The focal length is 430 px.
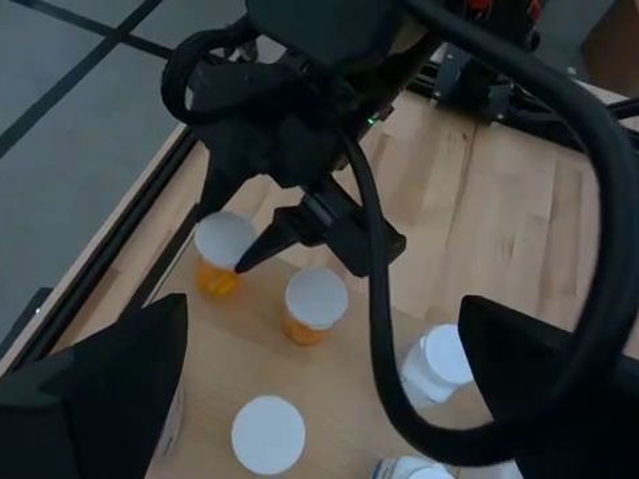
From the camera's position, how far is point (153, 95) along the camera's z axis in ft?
5.953

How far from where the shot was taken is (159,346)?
84 millimetres

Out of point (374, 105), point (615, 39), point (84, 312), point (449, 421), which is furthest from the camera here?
point (615, 39)

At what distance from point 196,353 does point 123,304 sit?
0.200 meters

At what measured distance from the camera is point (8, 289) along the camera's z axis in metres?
1.288

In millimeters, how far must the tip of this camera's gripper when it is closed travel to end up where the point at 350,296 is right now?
281

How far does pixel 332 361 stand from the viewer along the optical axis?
0.355 metres

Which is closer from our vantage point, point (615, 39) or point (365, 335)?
point (365, 335)

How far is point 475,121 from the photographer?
0.750 m

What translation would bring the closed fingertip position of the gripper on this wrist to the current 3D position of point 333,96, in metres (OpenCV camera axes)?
(0.003, -0.088, 0.096)

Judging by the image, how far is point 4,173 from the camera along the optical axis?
58.94 inches

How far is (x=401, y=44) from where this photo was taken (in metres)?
0.178

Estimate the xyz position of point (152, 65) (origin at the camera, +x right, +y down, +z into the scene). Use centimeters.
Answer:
(-75.7, -78.6, 190.3)

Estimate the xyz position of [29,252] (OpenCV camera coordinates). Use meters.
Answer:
(-0.962, 0.042, 1.364)

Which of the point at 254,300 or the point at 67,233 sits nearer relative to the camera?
the point at 254,300

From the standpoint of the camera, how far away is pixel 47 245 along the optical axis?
1385 millimetres

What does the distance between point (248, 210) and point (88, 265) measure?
0.211 meters

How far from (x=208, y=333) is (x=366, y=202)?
0.616 feet

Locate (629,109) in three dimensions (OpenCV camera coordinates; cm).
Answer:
(46.8, -19.7, 68.0)

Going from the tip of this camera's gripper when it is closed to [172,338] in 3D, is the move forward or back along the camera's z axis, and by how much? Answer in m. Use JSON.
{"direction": "back", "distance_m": 0.019}

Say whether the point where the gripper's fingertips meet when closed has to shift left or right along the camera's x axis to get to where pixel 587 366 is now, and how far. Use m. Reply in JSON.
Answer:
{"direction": "right", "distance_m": 0.040}

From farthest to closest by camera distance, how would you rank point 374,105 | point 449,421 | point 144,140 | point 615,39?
point 615,39
point 144,140
point 449,421
point 374,105

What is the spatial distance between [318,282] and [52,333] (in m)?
0.317

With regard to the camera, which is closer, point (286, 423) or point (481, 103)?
point (286, 423)

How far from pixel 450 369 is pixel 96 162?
1645mm

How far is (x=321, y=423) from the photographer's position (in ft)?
1.077

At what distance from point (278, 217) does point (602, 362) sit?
0.219 metres
